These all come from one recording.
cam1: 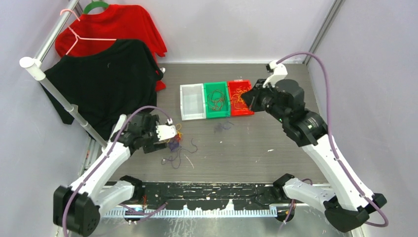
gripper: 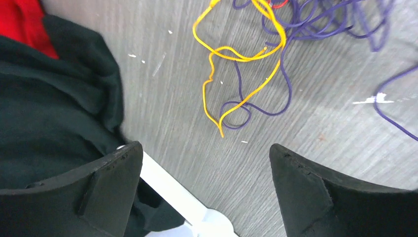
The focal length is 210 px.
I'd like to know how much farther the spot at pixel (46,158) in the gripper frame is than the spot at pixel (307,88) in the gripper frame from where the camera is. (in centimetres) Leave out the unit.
10.3
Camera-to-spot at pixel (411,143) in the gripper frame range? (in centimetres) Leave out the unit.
16.0
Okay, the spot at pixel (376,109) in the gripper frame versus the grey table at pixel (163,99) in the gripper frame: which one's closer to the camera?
spot at pixel (376,109) in the gripper frame
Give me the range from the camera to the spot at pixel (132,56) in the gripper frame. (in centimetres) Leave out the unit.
25.6
